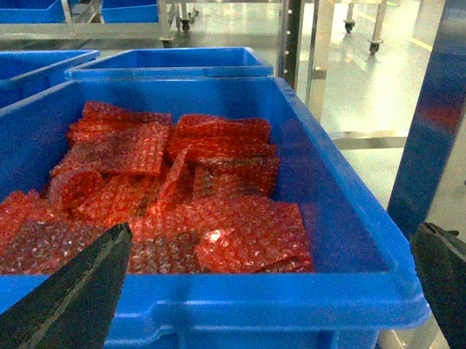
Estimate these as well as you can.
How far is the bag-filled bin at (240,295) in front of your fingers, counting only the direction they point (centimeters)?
1.5cm

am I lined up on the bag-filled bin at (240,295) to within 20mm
no

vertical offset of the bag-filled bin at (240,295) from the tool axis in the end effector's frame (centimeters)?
4.7cm down

